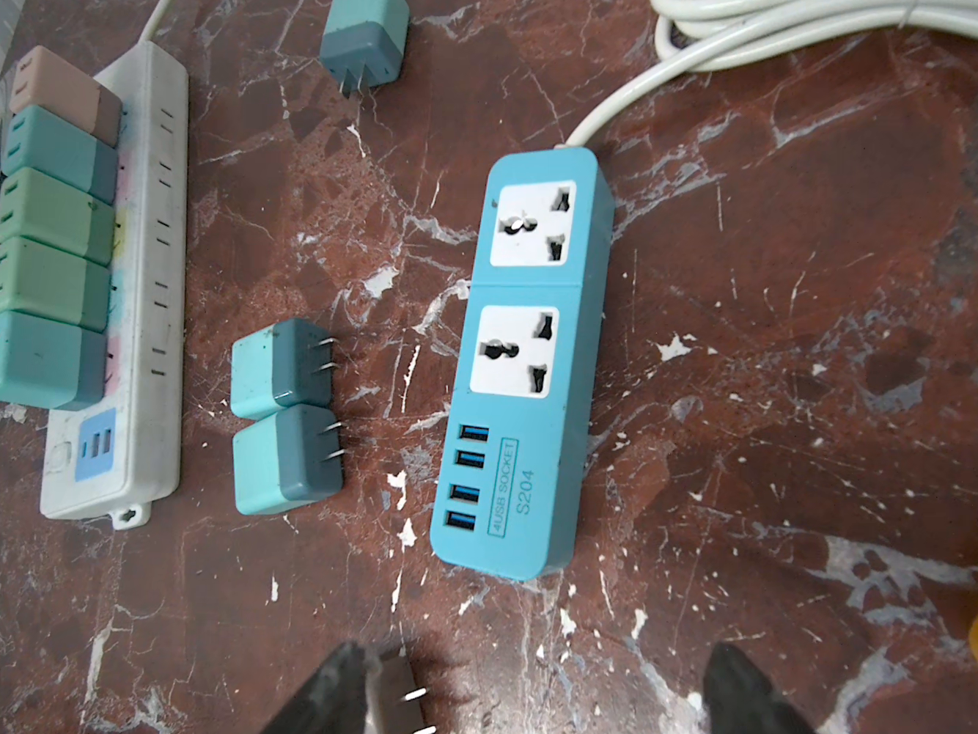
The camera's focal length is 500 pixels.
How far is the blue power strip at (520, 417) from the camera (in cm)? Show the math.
Real size ~ 15.8 cm
Endpoints: (495, 575), (564, 149)
Size in pixels = sqrt((564 - 495)**2 + (575 - 149)**2) = 432 px
Distance = focal length * real size / size in pixels = 500 * 15.8 / 432 = 18.3 cm
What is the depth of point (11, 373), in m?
0.251
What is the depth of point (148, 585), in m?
0.289
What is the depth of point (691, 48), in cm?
20.2
